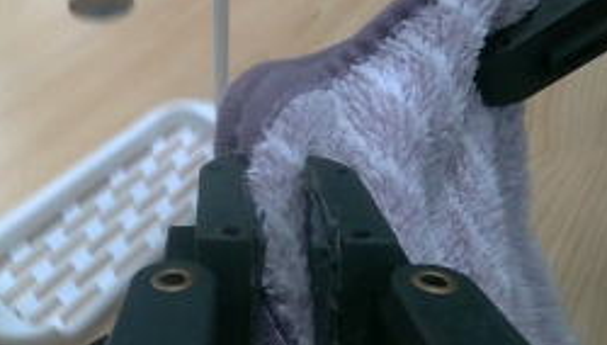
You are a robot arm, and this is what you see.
> How far does the camera sit from point (285,336)?
9.1 centimeters.
> Compute the depth of point (297,25) in camera coordinates.
39.6 centimeters.
> How far would I have to move to get from point (503,61) to point (59,137) in a straight line?
24.0 centimeters.
> From where this photo was taken, how far away is point (309,319)?
9.3 centimeters.
> Between point (600,52) and point (372,266), what's the distance?
10.7 centimeters.
> Checking: how far is point (59,137) from my camera right now?
29.2 centimeters.
